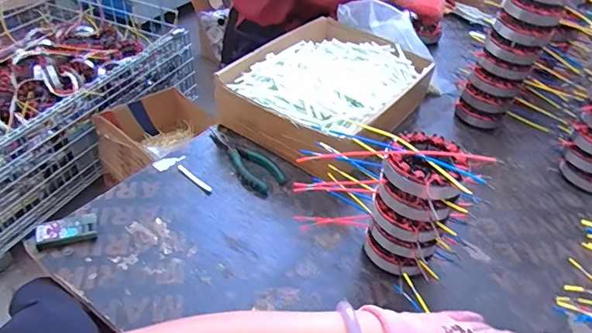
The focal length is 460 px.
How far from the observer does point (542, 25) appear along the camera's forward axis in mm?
679

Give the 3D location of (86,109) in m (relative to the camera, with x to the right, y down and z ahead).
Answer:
(-0.541, -0.147, 1.177)

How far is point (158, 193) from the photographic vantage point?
0.623m

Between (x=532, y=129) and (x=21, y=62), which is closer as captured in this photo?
(x=532, y=129)

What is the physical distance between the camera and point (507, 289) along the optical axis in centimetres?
55.7

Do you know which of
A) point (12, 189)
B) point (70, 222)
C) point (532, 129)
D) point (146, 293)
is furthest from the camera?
point (12, 189)

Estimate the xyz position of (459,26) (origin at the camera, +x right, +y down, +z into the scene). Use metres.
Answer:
(0.401, -0.342, 1.115)

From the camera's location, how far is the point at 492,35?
28.74 inches

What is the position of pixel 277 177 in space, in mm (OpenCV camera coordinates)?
(-27, 16, 650)

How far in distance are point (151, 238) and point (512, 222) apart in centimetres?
49.5

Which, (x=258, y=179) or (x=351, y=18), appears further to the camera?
(x=351, y=18)

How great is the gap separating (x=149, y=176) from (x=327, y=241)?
0.872 ft

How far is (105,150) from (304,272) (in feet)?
2.936

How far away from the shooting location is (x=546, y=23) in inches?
26.69

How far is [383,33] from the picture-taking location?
84.3 cm

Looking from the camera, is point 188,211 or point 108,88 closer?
point 188,211

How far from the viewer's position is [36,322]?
43.8 centimetres

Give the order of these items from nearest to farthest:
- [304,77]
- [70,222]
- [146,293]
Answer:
[146,293] → [70,222] → [304,77]

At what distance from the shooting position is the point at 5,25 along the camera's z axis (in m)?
1.675

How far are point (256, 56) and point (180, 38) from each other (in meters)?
0.761

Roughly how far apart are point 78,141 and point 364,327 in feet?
3.422

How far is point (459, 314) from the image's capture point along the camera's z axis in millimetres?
455

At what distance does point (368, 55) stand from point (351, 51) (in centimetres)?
3.2
